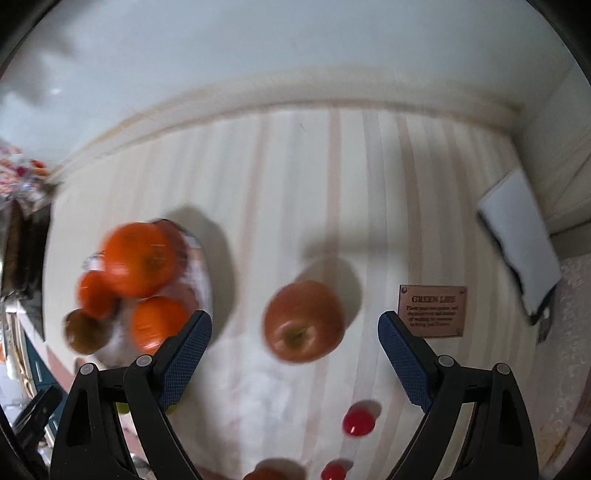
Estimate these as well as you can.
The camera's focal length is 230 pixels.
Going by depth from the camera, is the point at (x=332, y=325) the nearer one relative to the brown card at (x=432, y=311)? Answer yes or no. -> yes
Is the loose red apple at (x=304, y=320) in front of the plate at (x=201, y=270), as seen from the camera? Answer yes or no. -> yes
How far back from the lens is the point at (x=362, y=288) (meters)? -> 0.19 m
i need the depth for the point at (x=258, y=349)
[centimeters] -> 20 cm
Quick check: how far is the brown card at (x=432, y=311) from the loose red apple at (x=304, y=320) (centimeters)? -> 13 cm
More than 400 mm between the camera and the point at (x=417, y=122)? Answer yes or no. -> no
